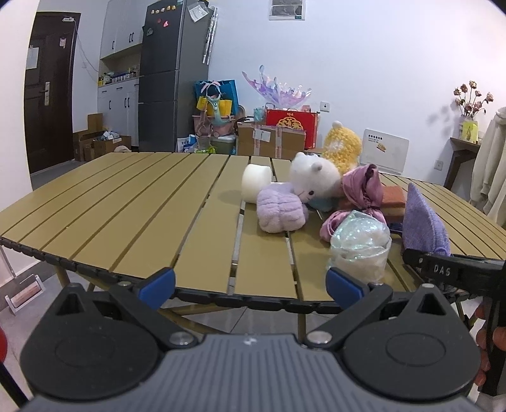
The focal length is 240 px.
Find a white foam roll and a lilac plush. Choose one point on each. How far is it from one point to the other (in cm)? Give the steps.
White foam roll: pixel (257, 176), depth ≈ 34.2 cm
Lilac plush: pixel (280, 209), depth ≈ 27.5 cm
Gap across the image ≈ 5.5 cm
Depth gap = 34.2 - 27.5 = 6.7 cm
Total distance = sqrt(gap across the image^2 + depth gap^2) = sqrt(5.5^2 + 6.7^2) = 8.7 cm
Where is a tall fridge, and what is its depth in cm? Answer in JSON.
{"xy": [173, 40], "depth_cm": 168.1}
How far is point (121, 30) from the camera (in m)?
2.078
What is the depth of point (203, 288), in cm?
19.7
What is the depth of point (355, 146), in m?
0.311
